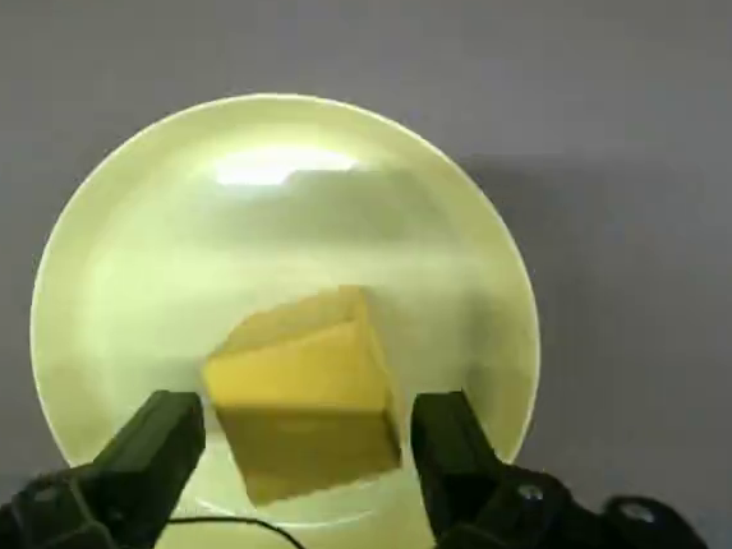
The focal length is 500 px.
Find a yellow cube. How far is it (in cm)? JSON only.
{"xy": [300, 387], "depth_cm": 14.3}
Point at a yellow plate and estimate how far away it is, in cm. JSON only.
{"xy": [240, 206], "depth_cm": 18.2}
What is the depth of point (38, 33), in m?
0.186
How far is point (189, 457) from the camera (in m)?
0.127
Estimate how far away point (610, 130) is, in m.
0.177
